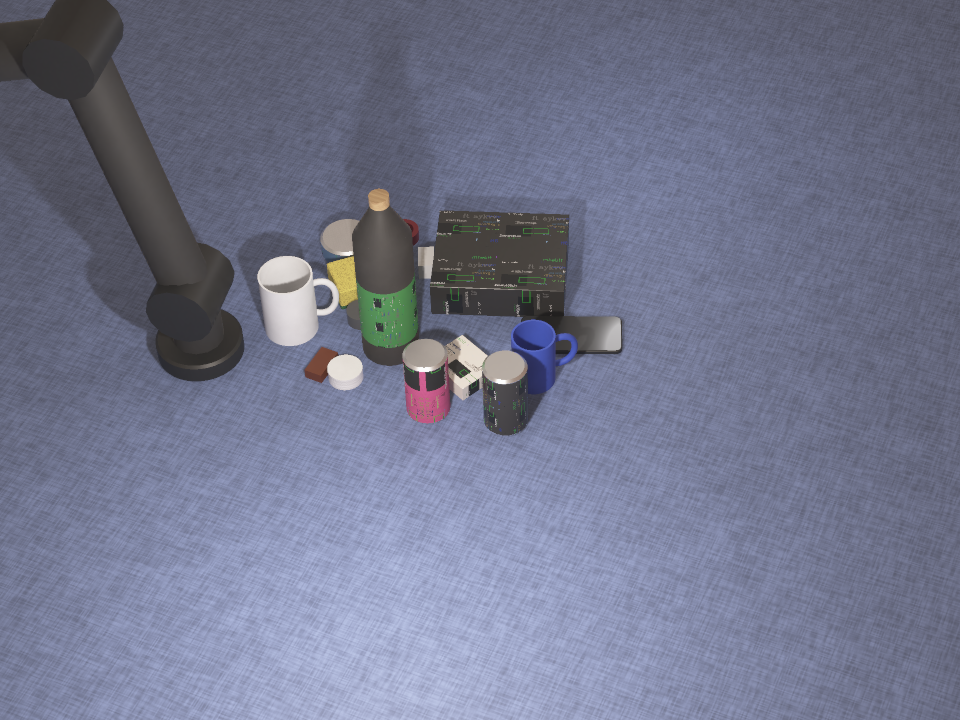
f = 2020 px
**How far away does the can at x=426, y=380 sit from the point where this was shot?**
2.94 m

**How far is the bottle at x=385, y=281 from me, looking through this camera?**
2.96 m

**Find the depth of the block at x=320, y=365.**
3.08 m

